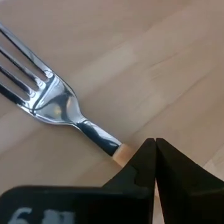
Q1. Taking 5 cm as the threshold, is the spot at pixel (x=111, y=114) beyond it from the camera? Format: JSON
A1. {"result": true}

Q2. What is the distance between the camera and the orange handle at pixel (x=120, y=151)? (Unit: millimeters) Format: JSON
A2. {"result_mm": 100}

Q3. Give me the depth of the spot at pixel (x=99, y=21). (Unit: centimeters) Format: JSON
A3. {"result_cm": 10.1}

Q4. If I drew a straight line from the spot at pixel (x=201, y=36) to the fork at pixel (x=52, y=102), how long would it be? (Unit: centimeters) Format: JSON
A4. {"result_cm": 9.3}

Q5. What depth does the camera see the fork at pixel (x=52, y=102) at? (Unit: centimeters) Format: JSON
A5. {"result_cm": 9.4}

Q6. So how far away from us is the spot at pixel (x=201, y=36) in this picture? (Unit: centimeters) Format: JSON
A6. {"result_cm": 11.6}

